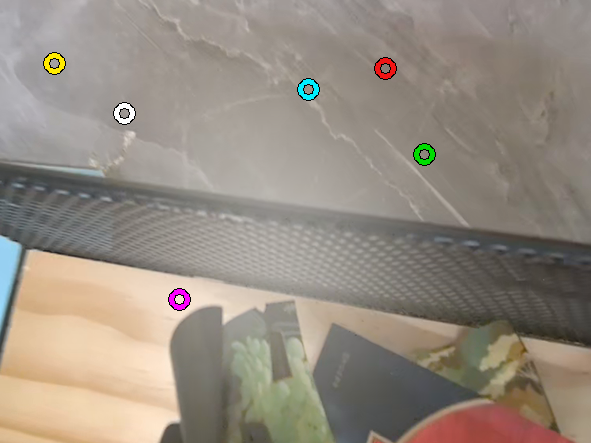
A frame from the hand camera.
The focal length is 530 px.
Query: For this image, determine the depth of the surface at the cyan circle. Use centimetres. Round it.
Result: 37 cm
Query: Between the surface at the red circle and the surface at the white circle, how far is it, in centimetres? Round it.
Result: 18 cm
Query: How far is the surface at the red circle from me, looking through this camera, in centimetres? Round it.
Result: 37 cm
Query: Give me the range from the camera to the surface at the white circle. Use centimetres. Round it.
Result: 36 cm
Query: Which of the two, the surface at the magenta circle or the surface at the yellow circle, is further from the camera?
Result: the surface at the yellow circle
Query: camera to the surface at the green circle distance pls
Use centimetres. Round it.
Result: 36 cm
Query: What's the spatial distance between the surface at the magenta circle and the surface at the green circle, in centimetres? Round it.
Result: 23 cm
